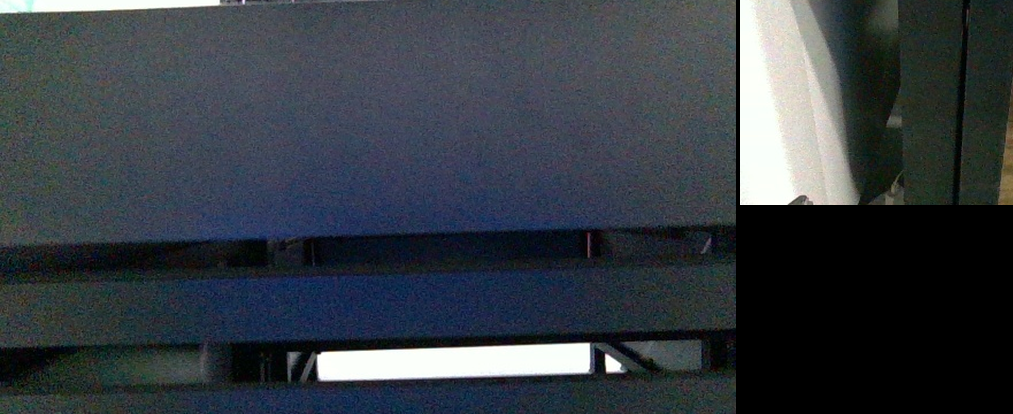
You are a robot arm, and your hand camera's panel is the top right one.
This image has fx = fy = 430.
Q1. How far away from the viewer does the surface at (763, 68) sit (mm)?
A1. 238 mm

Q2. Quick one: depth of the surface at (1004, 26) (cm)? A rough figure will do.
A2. 22 cm

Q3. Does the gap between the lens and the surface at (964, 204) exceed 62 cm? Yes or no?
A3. No

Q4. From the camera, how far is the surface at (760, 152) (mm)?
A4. 254 mm

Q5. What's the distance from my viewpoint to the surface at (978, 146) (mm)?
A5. 263 mm

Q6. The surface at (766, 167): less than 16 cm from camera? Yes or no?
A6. No

